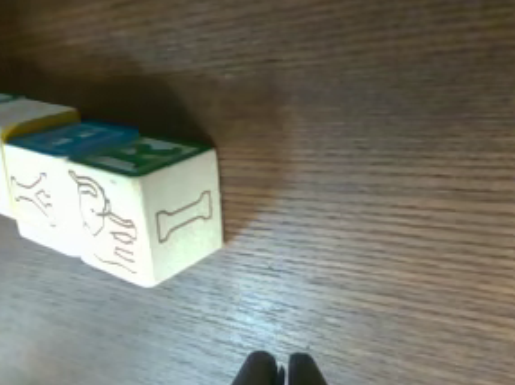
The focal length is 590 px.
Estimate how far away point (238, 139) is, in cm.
15.8
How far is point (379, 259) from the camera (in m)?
0.142
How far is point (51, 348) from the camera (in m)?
0.258
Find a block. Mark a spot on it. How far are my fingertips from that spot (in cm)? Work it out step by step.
Where the fingertips would meet: pixel (276, 381), depth: about 9.5 cm
Block: pixel (144, 184), depth: about 14.3 cm
Ahead = object depth - fingertip depth = 14.3 - 9.5 = 4.8 cm
Right of the fingertips: about -3.2 cm
Down from the fingertips: about -3.1 cm
Straight-line distance = sqrt(ahead^2 + right^2 + down^2) = sqrt(4.8^2 + (-3.2)^2 + (-3.1)^2) = 6.5 cm
